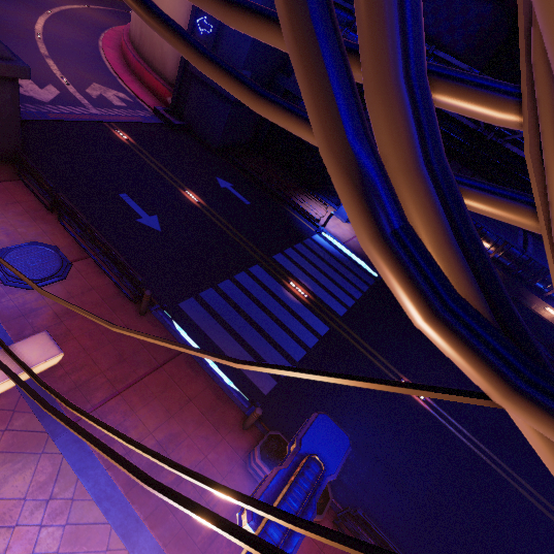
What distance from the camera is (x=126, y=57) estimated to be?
2842cm

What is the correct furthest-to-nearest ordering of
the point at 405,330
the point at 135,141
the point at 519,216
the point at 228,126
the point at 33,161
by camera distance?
the point at 228,126
the point at 135,141
the point at 405,330
the point at 33,161
the point at 519,216

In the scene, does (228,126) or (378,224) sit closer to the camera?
(378,224)

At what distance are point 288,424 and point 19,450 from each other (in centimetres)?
709

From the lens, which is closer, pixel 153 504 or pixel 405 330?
pixel 153 504

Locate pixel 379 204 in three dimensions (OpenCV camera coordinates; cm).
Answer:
(23, -16, 74)

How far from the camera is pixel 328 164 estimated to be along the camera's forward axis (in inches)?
30.5

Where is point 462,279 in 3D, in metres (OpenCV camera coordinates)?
(0.61, 0.01, 1.11)

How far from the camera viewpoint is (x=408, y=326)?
17.8m

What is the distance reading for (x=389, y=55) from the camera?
1012 mm

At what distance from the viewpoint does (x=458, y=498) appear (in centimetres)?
1155

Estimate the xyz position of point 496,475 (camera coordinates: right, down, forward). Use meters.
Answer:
(8.31, 7.51, 13.05)

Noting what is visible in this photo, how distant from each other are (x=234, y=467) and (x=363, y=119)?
32.5 ft

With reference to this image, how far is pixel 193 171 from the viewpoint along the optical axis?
783 inches

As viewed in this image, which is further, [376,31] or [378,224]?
[376,31]

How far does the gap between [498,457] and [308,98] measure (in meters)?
17.5

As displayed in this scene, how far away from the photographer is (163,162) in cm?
1918

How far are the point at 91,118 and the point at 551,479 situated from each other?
29025 mm

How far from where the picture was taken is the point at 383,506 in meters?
10.2

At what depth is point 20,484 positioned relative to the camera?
6775mm

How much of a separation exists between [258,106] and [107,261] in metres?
11.0

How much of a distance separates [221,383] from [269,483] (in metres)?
9.41

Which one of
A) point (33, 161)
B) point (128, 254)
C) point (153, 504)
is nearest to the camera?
point (153, 504)
